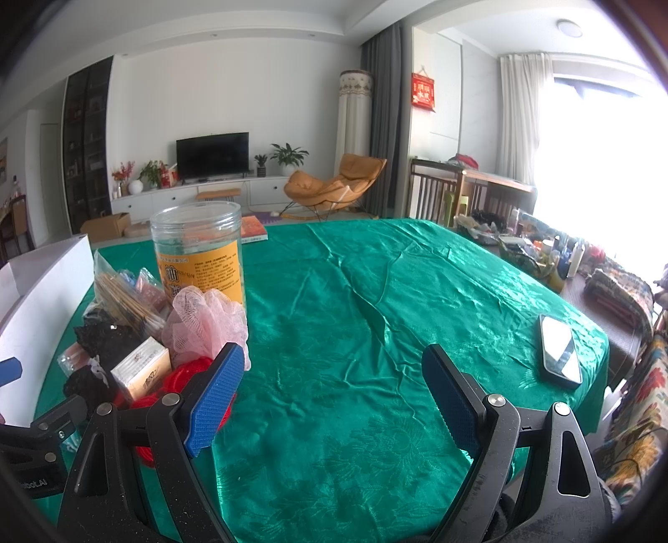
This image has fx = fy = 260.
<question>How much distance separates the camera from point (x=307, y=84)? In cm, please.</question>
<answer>about 276.3 centimeters</answer>
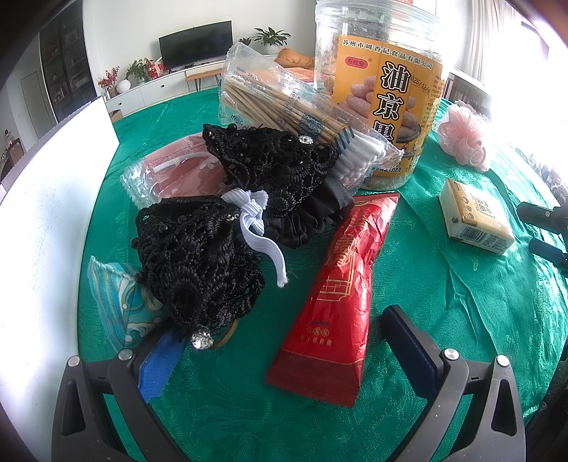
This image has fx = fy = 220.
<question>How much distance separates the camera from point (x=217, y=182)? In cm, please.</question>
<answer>about 11.0 centimeters</answer>
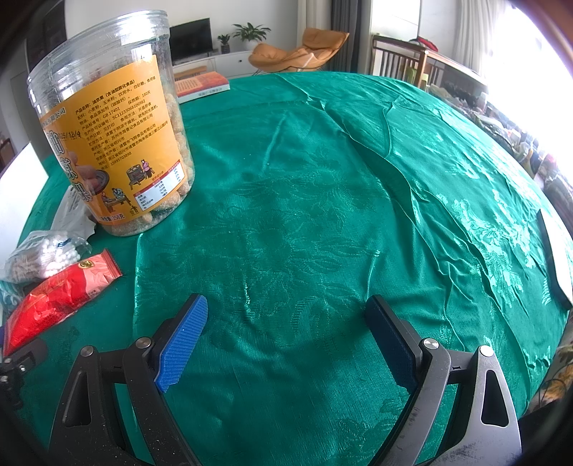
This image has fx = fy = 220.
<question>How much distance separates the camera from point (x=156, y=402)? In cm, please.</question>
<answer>about 4.1 centimeters</answer>
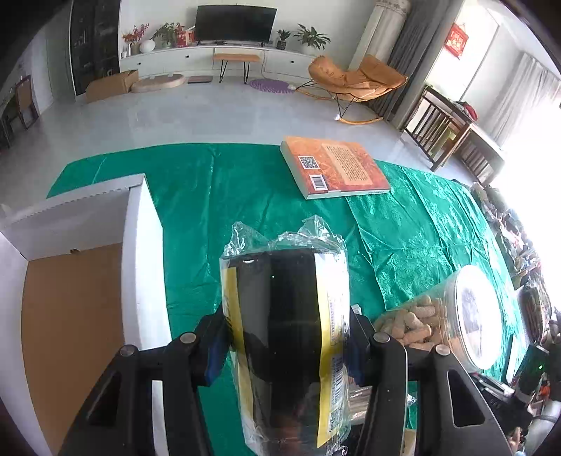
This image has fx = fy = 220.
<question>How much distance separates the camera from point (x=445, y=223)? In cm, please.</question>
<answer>about 48.2 centimeters</answer>
